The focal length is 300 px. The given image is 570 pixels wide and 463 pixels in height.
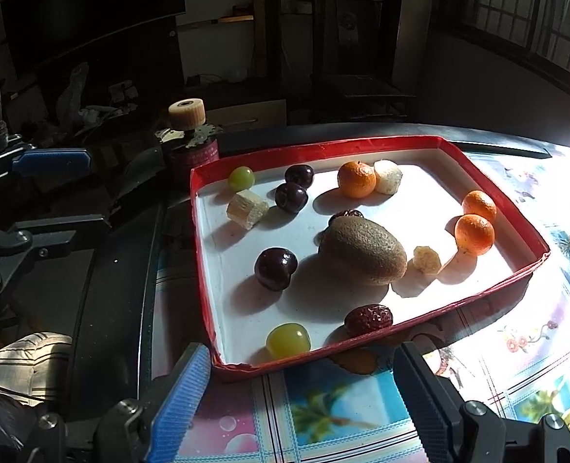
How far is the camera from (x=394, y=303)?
0.196 meters

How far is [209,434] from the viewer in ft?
0.452

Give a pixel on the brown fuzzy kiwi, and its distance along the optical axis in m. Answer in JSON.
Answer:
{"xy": [364, 251], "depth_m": 0.185}

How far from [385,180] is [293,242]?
0.357 ft

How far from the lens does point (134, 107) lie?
162.8cm

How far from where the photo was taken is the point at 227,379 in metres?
0.160

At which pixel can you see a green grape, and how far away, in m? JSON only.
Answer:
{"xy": [287, 340], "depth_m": 0.161}

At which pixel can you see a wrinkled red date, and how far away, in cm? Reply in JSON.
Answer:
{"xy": [368, 317], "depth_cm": 17.0}

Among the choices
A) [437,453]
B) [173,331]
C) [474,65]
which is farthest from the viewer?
[474,65]

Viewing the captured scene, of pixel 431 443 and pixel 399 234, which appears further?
pixel 399 234

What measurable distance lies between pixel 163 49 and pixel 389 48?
137.8 centimetres

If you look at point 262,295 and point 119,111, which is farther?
point 119,111

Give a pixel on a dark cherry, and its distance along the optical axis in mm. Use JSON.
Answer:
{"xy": [275, 268], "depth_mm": 194}

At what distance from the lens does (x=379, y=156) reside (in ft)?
1.060

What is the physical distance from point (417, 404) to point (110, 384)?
179 mm

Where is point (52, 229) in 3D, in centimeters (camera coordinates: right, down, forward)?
(-10.9, -0.5, 10.9)

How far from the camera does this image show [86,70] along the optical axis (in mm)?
1399

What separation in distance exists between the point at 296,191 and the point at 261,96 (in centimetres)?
157.4

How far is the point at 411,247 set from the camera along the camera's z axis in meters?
0.232

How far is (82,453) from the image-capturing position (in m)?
0.048

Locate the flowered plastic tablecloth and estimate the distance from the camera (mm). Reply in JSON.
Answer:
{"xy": [352, 436], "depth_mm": 136}

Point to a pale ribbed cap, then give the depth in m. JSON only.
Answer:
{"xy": [187, 114], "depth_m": 0.242}

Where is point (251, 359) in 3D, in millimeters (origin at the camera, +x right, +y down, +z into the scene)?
(-21, 78, 171)
